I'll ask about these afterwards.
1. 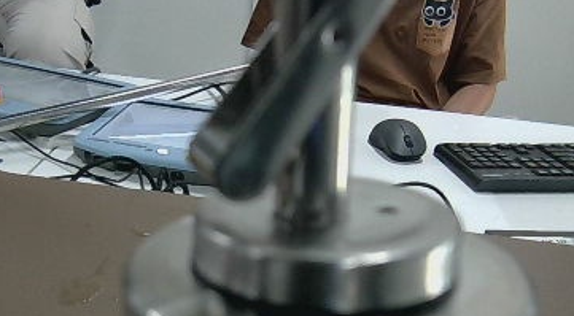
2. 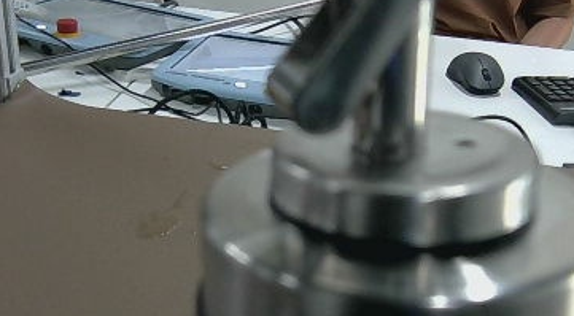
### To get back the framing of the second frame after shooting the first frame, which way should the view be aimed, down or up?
down

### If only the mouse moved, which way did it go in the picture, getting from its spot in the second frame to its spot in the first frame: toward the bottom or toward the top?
toward the bottom

